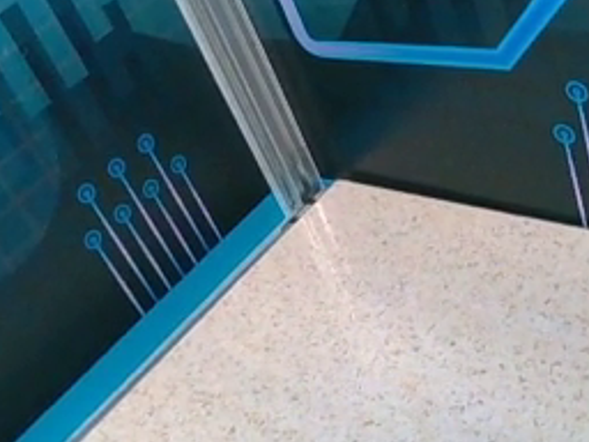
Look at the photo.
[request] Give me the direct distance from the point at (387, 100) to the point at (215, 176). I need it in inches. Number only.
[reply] 7.9
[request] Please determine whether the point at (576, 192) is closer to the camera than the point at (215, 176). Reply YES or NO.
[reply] YES
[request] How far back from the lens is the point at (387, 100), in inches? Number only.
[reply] 30.8
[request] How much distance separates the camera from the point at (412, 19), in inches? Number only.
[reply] 27.5
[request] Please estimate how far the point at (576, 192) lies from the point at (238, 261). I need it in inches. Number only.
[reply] 12.9
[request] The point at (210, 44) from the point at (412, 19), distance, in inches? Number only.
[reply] 8.7
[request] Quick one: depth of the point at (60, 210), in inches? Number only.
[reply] 30.7
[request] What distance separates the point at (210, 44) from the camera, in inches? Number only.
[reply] 33.0
